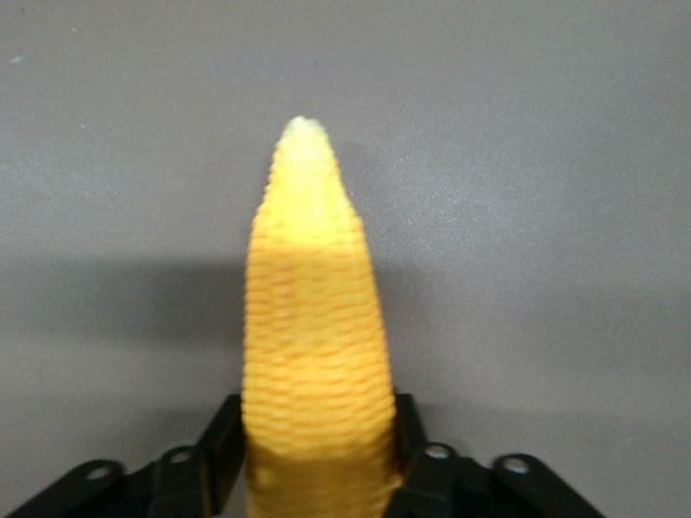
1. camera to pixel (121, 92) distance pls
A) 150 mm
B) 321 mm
A
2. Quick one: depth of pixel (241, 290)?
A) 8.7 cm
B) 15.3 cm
B
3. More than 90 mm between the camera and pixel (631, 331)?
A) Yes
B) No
A
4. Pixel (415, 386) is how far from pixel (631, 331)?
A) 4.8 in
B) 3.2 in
B
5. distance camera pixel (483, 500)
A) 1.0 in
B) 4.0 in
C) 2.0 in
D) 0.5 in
B
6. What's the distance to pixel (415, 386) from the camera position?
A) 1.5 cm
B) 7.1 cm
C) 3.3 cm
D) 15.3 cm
D
